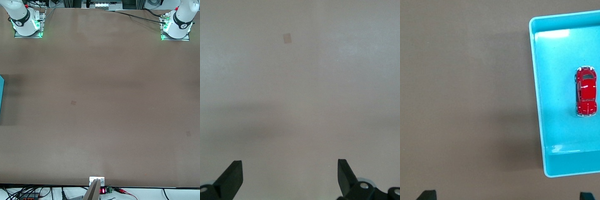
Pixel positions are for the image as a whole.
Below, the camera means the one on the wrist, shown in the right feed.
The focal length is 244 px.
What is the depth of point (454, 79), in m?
0.568
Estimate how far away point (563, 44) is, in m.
0.548
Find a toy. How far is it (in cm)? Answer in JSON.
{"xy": [585, 91], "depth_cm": 52.9}
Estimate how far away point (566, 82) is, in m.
0.565
